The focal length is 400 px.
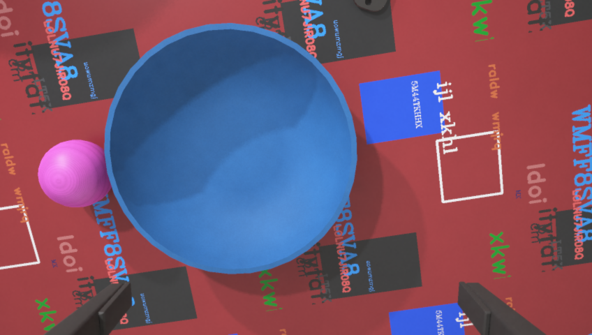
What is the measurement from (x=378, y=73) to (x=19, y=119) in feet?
0.741

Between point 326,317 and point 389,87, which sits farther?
point 326,317

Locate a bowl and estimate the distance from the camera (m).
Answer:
[230, 148], 0.251 m

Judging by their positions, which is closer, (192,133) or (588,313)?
(192,133)

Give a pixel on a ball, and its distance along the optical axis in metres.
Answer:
(75, 174), 0.221 metres

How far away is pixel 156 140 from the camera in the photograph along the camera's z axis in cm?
24.3

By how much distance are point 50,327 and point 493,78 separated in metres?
0.335

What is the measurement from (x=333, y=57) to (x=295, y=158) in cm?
6.5

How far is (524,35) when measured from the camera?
241 millimetres

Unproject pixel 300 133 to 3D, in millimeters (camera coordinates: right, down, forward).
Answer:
(3, -21, 248)

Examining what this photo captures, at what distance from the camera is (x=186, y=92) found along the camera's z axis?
24.1cm

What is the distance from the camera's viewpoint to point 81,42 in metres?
0.245

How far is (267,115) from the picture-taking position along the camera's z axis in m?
0.247

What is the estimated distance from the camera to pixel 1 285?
0.274 metres

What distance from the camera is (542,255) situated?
266 millimetres

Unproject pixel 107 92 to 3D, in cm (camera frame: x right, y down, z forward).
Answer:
(-11.6, -4.6, 25.0)

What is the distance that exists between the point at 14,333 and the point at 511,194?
1.142 ft

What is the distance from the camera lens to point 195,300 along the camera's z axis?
274 mm
